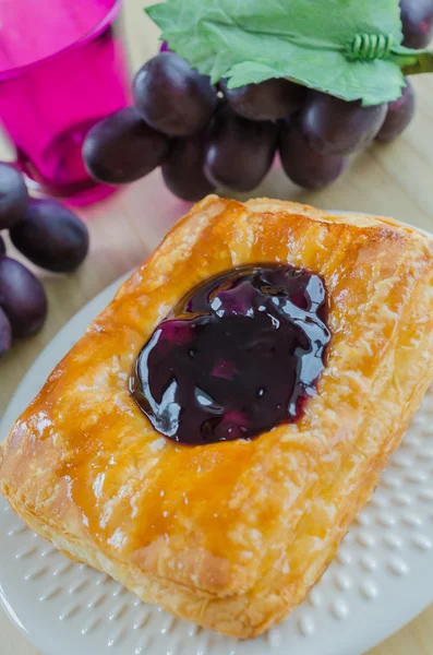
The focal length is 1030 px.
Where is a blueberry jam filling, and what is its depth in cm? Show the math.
Location: (236, 356)
Edges: (151, 419), (323, 288)
Size in the image = √((323 − 151)² + (419 − 288)²) = 216 px
Physical size ≈ 5.1 cm
Distance from the camera = focal length × physical size ÷ size in the image = 1030 × 5.1 ÷ 216 = 24.3 cm
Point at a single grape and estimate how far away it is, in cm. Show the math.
Location: (265, 98)
Edges: (226, 98), (304, 98)
Size in the image = 304 − 226 = 78 px
Physical size ≈ 2.2 cm
Distance from the camera = focal length × physical size ÷ size in the image = 1030 × 2.2 ÷ 78 = 29.1 cm
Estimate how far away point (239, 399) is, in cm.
23.6
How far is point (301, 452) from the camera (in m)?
0.226
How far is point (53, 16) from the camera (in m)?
0.324
